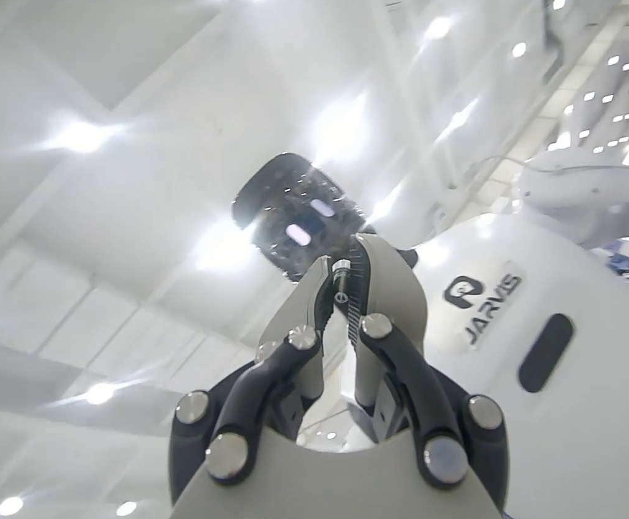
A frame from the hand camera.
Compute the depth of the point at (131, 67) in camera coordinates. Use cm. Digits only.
292.2
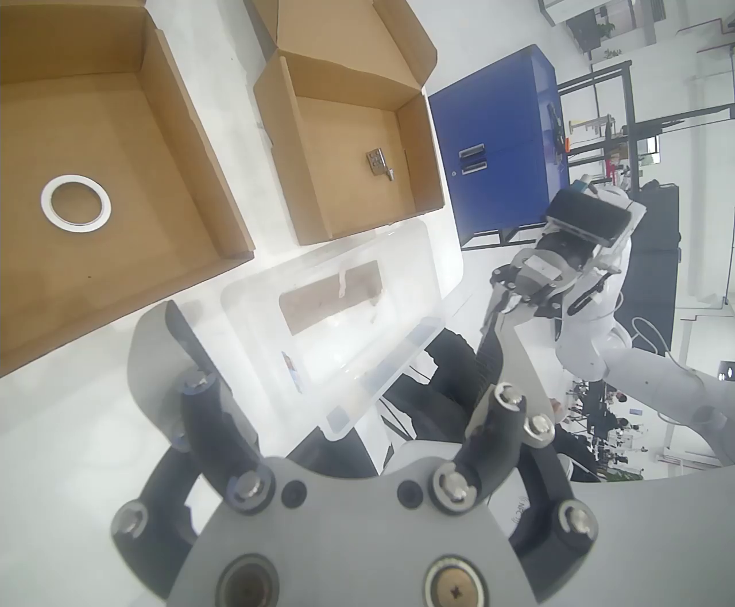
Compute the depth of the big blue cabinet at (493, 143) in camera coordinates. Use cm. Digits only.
110.0
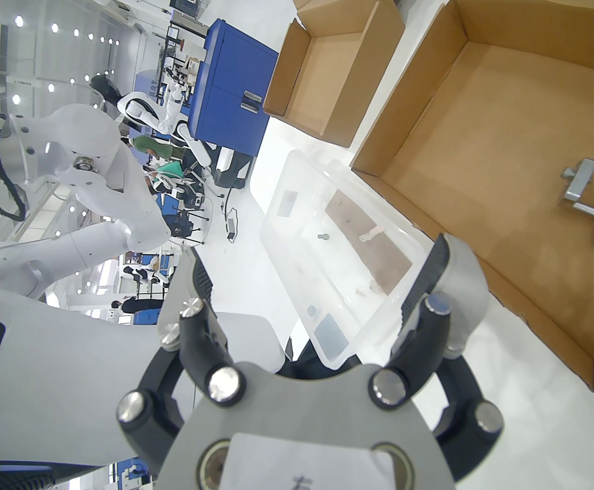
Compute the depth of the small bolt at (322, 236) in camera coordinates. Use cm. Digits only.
44.2
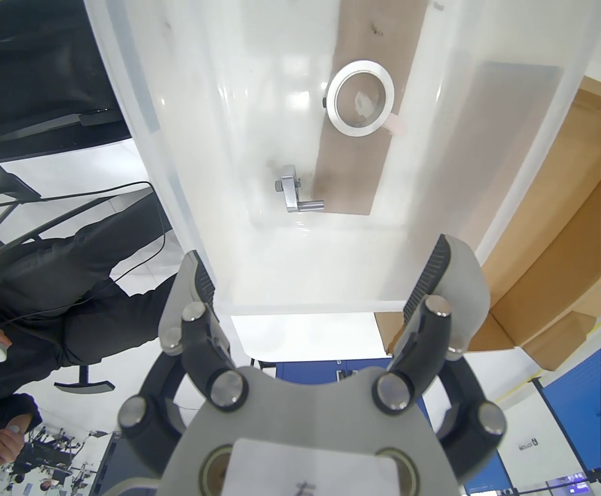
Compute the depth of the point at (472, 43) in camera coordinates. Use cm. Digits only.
15.0
